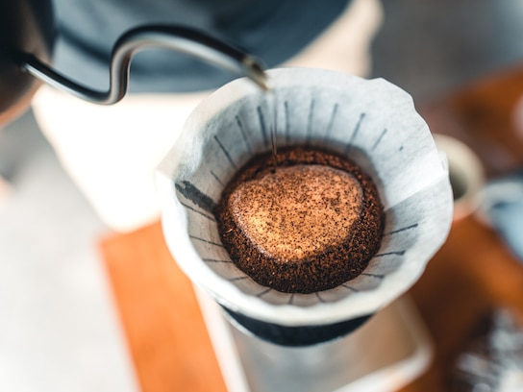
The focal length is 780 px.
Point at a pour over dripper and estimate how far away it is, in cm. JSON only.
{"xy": [333, 129], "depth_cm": 34.2}
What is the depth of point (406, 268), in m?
0.292
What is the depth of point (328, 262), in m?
0.311
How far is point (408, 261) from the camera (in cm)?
29.5
